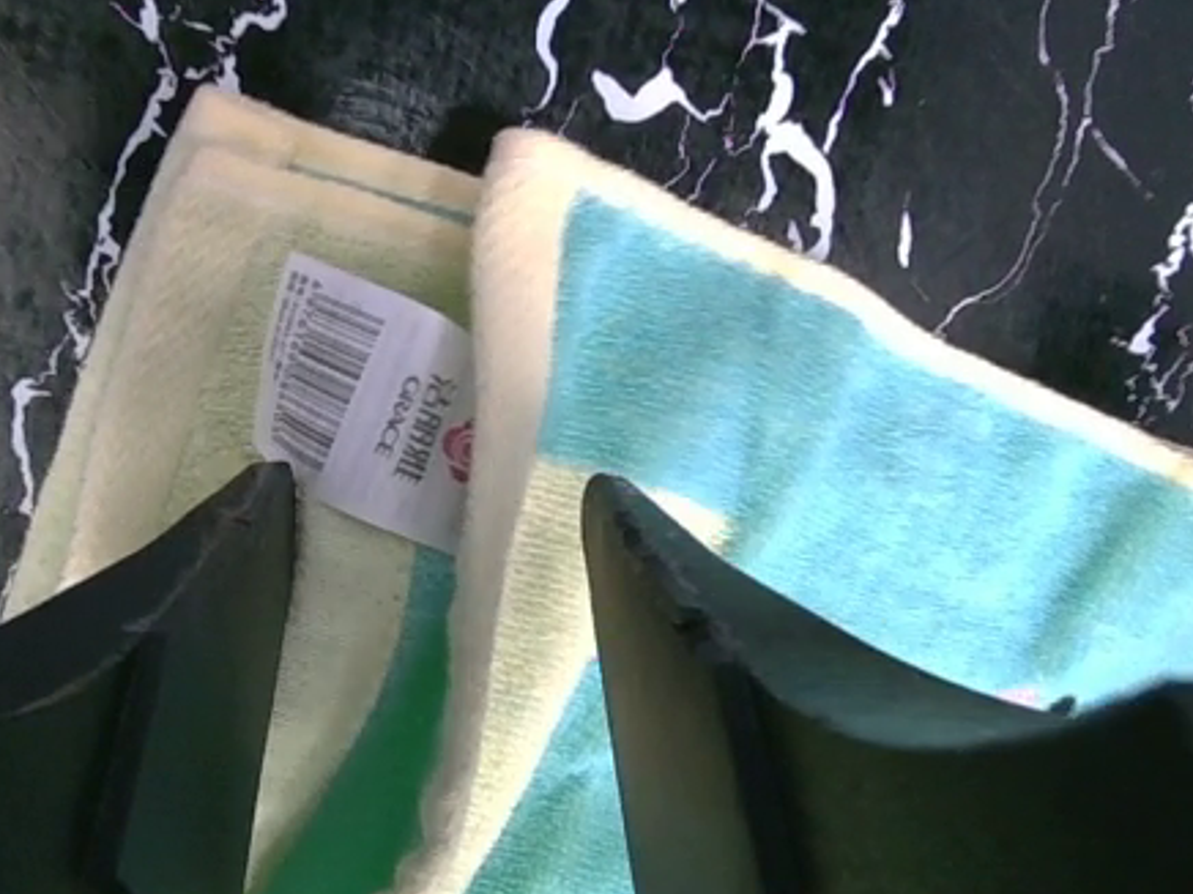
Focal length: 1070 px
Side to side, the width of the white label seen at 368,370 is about 32mm.
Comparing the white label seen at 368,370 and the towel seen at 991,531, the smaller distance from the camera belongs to the white label.
